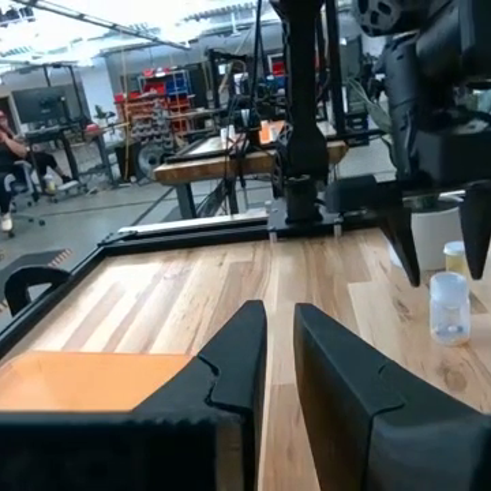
the small whitish pill bottle near <450, 291> width across:
3.4 centimeters
the small whitish pill bottle near <450, 291> measured length:
7.1 centimeters
the small whitish pill bottle near <450, 291> depth from viewpoint:
39.9 centimeters
